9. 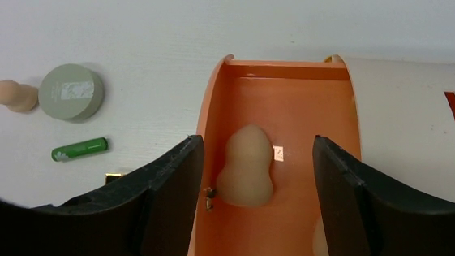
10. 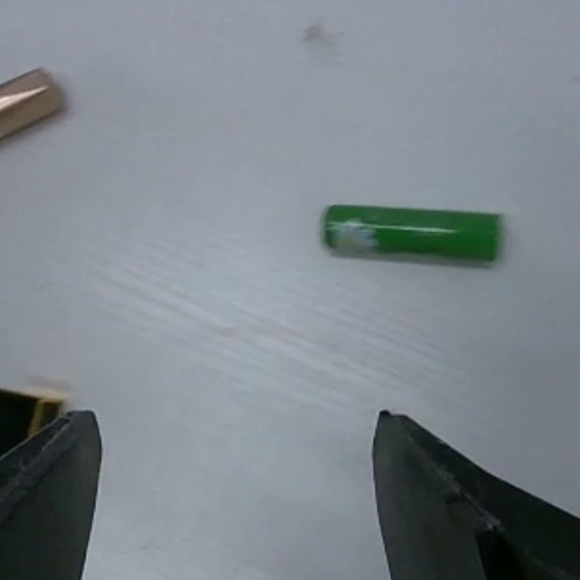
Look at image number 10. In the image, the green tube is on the right.
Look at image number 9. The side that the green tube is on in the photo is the left.
